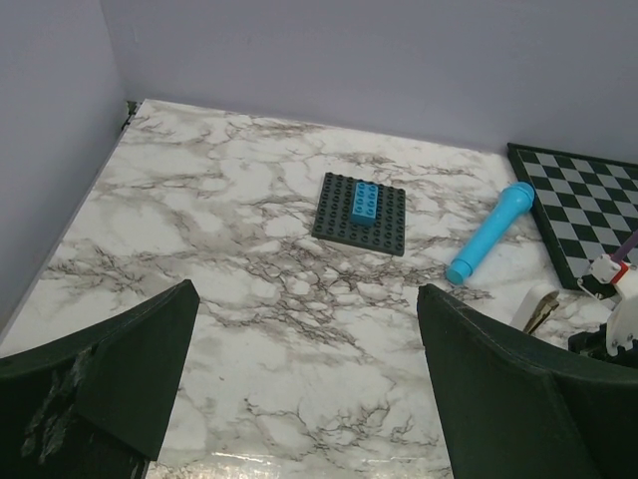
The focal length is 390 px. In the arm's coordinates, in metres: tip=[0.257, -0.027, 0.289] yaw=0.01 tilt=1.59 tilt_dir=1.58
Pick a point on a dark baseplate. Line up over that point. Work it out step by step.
Dark baseplate: at (334, 215)
Spot straight below the gripper: (265, 459)
Offset right in the image ≈ 0.068 m
Offset up in the image ≈ 0.307 m
Image right, in the arm's axes = (cos(yaw), sin(yaw)) = (cos(0.01), sin(0.01)) = (1.000, 0.010)
Image up, in the arm's axes = (-sin(yaw), cos(yaw)) = (-0.010, 1.000)
Move = offset right · image right + offset up · image up = 0.068 · (1.000, 0.010) + 0.307 · (-0.010, 1.000) = (0.065, 0.308) m
Target = tip + move = (0.257, -0.027) + (0.065, 0.308) = (0.322, 0.281) m
Length of the move = √(0.065² + 0.308²) = 0.315 m
Lined up to begin with (within 0.02 m)? 0.315 ≥ 0.02, so no
